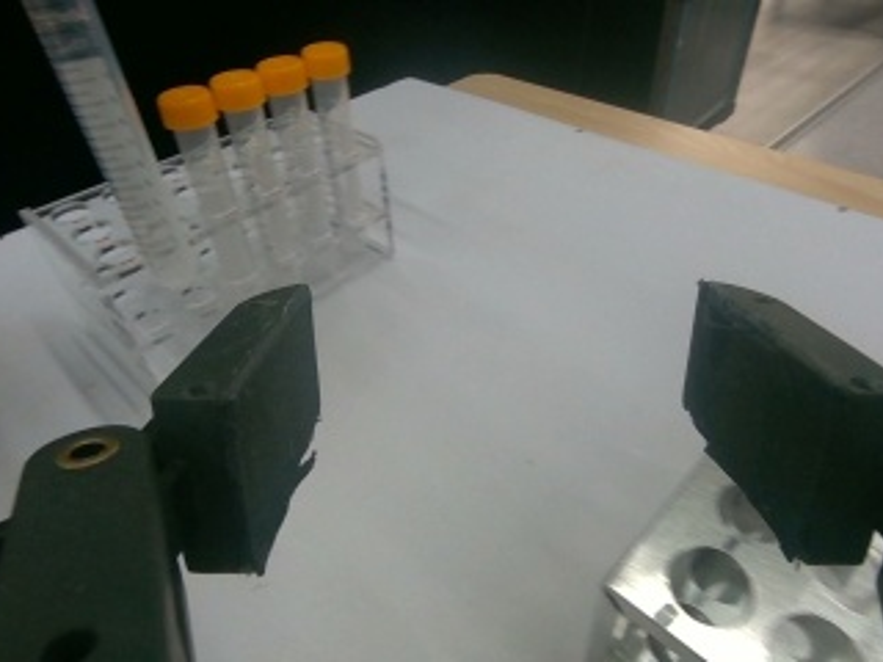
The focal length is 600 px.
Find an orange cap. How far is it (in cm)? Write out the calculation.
Location: (186, 106)
Edge pixels: (161, 110), (213, 104)
Size in the image = sqrt((213 - 161)^2 + (110 - 104)^2) = 52 px
True size ≈ 2.0 cm
Distance from the camera = focal length * true size / size in the image = 600 * 2.0 / 52 = 23.1 cm
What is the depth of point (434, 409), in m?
0.271
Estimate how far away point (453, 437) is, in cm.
25.9
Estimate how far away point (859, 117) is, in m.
2.101
